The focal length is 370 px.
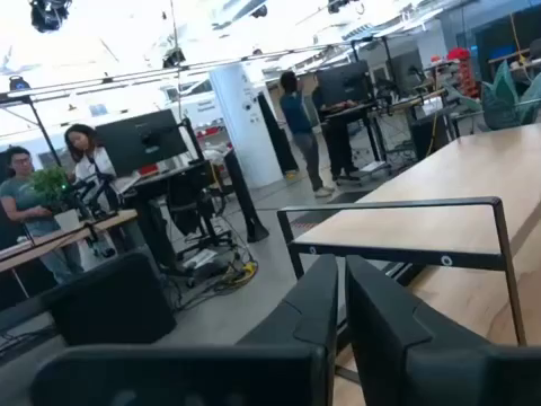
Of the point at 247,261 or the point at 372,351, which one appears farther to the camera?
the point at 247,261

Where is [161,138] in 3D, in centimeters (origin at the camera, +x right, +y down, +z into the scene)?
(-70.8, -42.7, 248.8)

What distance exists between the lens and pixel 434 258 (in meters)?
0.232

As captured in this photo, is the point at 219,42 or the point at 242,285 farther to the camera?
the point at 219,42

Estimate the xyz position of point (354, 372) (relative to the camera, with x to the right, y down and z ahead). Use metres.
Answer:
(0.073, 0.147, 0.309)

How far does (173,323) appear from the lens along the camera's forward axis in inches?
91.96

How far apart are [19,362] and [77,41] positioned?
2905 mm

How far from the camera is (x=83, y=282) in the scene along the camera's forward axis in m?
2.117

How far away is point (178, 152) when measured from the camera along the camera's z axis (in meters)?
2.560

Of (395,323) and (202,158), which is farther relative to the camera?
(202,158)

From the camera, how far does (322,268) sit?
0.093 meters

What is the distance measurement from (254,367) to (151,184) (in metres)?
2.518

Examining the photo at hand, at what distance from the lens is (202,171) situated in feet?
8.750

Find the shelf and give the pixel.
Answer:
(473, 179)

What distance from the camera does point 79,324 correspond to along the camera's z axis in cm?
210.5

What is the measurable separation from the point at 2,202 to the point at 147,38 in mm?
2255

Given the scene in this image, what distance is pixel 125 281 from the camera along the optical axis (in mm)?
2217

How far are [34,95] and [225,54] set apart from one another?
1.889 metres
